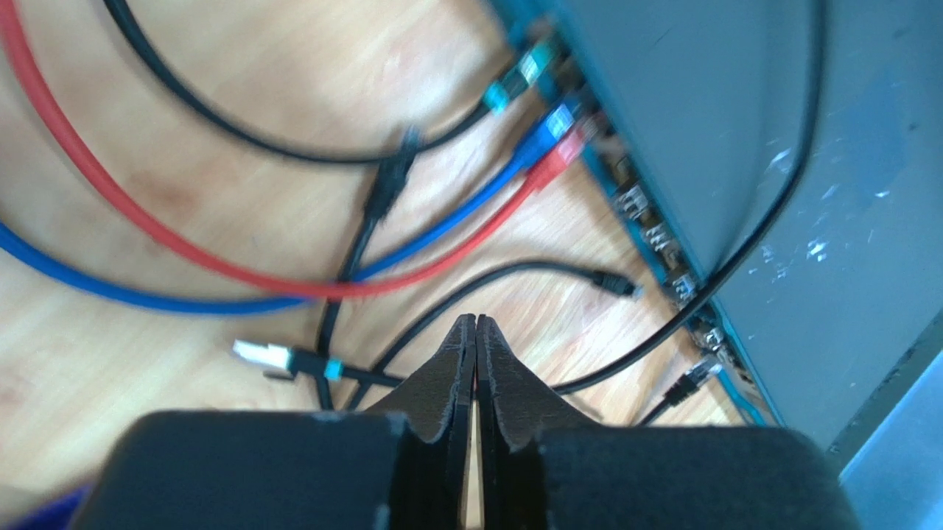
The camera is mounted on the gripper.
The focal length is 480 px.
Operator: If you stuck a marker halfway between the red plug @ (566, 149) and the switch @ (720, 121), which side of the marker would the switch @ (720, 121) be on, left or right?
Robot: right
Operator: If the wrist camera rolled 180 degrees about its lens axis, on which side of the blue plug @ (560, 115) would the switch @ (720, 121) appear, left or right?
Robot: left
